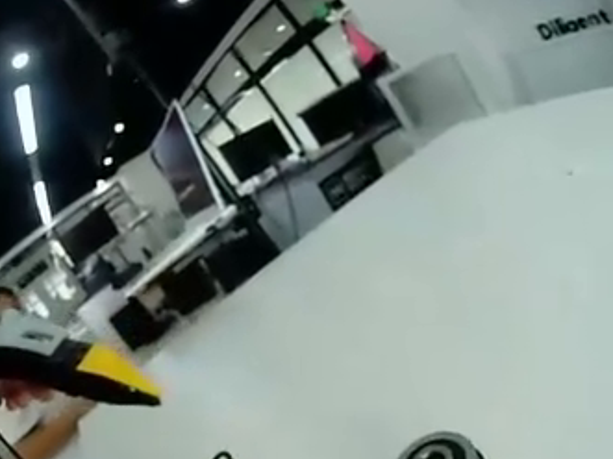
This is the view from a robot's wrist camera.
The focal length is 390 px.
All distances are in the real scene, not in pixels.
How far would I have to move to get from point (32, 221) to point (565, 245) in a straight line? Roughly is fine. about 17 ft
How far apart are point (6, 260) and point (258, 139) in real space, point to point? Roughly is fine. about 11 ft
How far is point (147, 163) from point (399, 406)? Roughly is fine. about 16 ft
Say the depth of point (258, 139). Roughly is fine. about 8 ft
How far does point (6, 260) lie from the point of view of this shot? Roughly is fine. about 12 ft
Report the depth value at point (32, 221). Roughly is fine. about 13 ft
